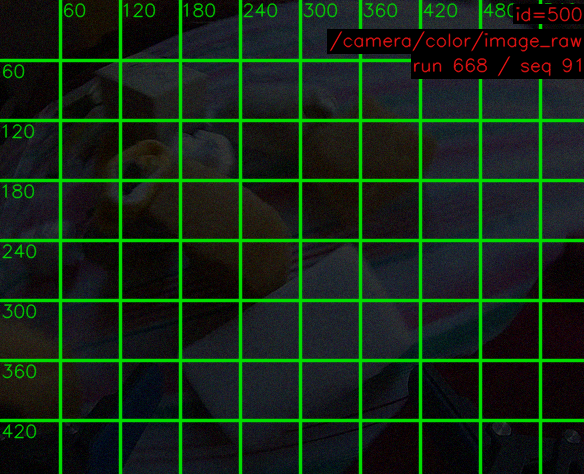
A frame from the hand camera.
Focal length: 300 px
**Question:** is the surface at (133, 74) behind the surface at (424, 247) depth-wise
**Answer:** Yes

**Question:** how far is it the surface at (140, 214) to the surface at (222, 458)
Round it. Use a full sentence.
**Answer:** distance from the surface at (140, 214) to the surface at (222, 458) is roughly 14 cm

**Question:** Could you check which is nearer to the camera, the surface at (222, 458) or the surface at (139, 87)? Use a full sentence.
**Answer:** Between the surface at (222, 458) and the surface at (139, 87), the lens is nearest to the surface at (222, 458).

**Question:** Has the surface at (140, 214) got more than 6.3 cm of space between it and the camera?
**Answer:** Yes

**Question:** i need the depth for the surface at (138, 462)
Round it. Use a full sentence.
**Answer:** The surface at (138, 462) is at a depth of 12 cm.

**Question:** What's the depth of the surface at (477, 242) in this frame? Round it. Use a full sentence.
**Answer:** The surface at (477, 242) appears at a camera distance of 16 cm.

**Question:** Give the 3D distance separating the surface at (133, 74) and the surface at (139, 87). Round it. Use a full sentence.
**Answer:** Between the surface at (133, 74) and the surface at (139, 87), the distance is 3 cm.

